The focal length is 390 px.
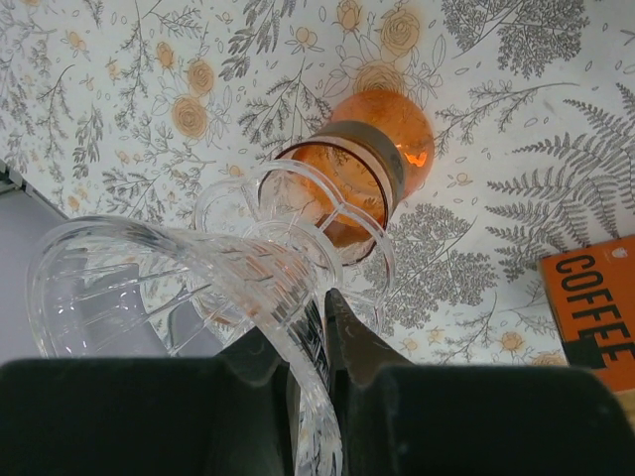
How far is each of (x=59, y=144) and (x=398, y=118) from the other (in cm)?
40.3

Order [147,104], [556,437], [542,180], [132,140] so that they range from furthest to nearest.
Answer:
1. [132,140]
2. [147,104]
3. [542,180]
4. [556,437]

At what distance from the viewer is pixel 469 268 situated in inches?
13.04

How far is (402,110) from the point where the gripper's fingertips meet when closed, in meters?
0.179

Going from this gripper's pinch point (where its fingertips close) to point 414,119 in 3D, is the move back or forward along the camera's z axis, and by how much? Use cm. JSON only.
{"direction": "forward", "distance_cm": 12.7}

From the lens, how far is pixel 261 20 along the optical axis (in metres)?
0.300

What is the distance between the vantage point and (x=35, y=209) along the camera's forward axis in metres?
0.559

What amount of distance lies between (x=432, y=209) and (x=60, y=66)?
0.398 meters

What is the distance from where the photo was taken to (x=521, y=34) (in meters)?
0.245

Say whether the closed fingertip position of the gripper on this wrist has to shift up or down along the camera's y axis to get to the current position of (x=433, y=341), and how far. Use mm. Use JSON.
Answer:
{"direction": "down", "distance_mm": 79}

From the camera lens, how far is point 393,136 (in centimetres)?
25.0

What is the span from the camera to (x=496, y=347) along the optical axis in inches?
14.06

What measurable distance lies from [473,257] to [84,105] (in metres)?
0.418

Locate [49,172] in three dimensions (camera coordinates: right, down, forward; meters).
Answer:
(-0.335, -0.087, 0.476)

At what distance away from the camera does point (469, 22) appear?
252 millimetres

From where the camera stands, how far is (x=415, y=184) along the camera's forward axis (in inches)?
11.38

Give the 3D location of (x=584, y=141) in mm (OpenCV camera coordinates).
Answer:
(180, -68, 259)

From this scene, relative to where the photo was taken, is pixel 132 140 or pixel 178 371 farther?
pixel 132 140

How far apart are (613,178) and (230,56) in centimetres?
30.4

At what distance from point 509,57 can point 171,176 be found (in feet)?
1.065

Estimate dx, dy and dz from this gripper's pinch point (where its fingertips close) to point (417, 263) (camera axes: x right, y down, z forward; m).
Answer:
(0.090, 0.000, 0.198)

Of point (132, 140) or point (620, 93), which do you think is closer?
point (620, 93)

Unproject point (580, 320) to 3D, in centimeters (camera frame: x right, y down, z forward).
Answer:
(16.4, 5.0, 24.0)

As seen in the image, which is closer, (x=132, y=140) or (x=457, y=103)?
(x=457, y=103)

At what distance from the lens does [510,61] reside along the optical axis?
0.832 ft

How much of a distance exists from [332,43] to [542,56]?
14.3cm

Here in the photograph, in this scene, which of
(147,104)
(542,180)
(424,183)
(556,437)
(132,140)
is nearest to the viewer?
(556,437)
